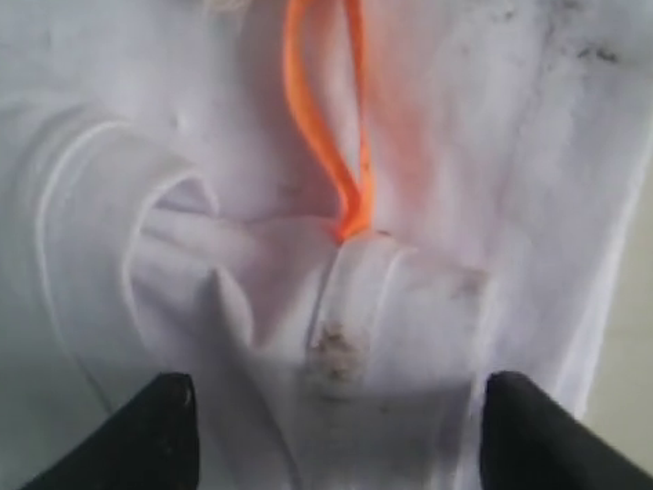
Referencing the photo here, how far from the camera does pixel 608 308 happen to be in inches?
4.93

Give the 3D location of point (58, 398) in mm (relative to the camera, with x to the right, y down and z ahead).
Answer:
(-52, 30, 133)

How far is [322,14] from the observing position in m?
0.121

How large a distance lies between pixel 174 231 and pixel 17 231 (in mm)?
28

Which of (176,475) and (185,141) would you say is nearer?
(176,475)

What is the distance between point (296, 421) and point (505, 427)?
37mm

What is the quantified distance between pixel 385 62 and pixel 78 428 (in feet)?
0.301

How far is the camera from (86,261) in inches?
4.81

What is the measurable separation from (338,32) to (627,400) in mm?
87

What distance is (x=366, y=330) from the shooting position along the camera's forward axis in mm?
117

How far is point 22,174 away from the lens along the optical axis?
0.125m

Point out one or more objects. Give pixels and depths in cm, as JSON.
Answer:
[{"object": "orange tag", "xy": [337, 95], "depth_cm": 12.5}]

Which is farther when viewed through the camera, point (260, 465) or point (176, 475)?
point (260, 465)

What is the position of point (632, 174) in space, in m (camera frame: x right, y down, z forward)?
(0.052, -0.012, 0.116)

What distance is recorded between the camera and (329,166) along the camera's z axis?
0.126 metres

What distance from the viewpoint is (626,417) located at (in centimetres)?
13.0

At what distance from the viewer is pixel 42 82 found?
0.135m
